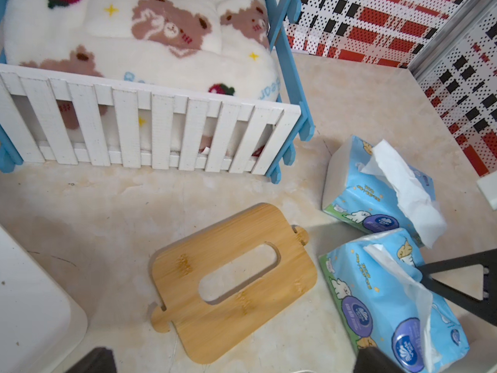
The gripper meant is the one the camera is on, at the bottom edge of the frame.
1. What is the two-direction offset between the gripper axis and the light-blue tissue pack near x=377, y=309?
Shift 0.142 m right and 0.102 m down.
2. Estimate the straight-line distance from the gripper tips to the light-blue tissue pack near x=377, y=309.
Something like 0.215 m.
